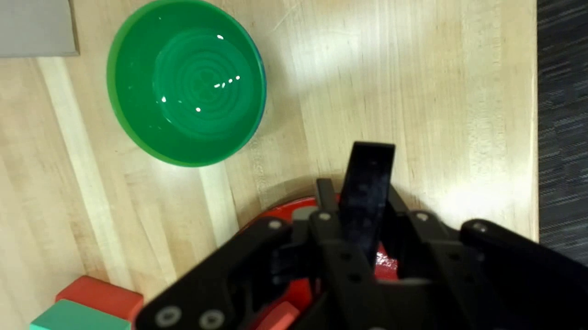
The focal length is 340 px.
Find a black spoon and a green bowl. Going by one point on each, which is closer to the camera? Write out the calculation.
Black spoon: pixel (369, 161), depth ~ 14.9 cm
Green bowl: pixel (186, 87), depth ~ 28.8 cm
Depths: 14.9 < 28.8
Closer to the camera: black spoon
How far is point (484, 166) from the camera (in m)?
0.28
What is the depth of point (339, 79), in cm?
28.0
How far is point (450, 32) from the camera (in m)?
0.26
